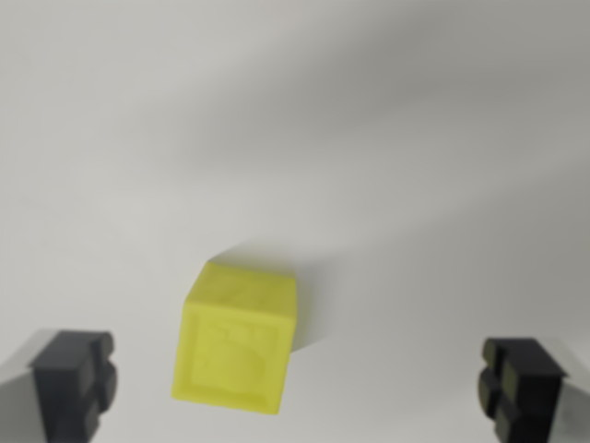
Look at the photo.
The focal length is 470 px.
The physical width of the yellow cube near x=238, y=311 comes out to five centimetres.
